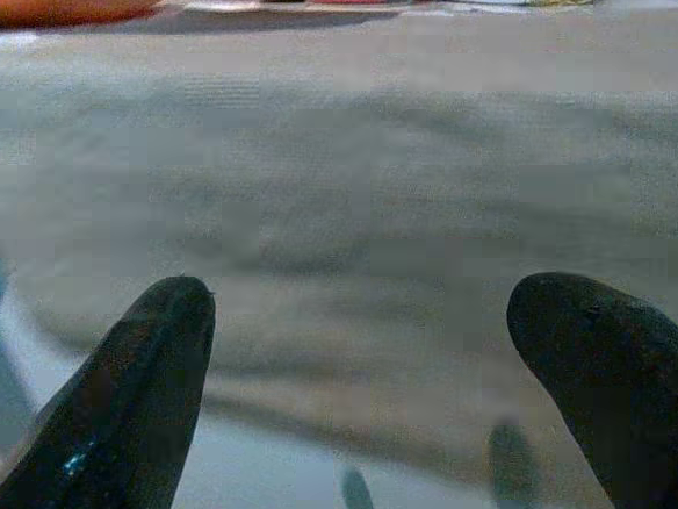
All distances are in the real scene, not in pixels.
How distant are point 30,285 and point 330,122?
0.510ft

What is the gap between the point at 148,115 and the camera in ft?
0.502

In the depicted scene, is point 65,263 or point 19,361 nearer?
point 65,263

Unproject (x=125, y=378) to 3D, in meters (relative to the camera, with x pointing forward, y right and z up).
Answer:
(0.064, -0.029, -0.017)

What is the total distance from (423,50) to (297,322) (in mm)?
114

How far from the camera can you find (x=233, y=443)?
25.8cm

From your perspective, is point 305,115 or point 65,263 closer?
point 305,115

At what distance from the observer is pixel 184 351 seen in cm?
8.0

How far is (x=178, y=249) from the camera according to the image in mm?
179

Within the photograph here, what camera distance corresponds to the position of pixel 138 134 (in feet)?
0.514

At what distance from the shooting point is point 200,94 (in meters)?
0.146

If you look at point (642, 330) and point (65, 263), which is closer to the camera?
point (642, 330)

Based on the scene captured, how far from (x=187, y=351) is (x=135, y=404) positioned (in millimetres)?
20

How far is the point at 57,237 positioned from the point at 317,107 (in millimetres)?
122

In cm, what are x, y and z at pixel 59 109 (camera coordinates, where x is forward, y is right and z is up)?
(16.0, -9.5, 4.9)

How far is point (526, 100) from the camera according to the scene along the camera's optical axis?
12.5 centimetres

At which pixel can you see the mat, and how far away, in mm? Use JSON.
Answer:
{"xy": [345, 177], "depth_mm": 146}

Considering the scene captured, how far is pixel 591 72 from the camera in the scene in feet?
0.473
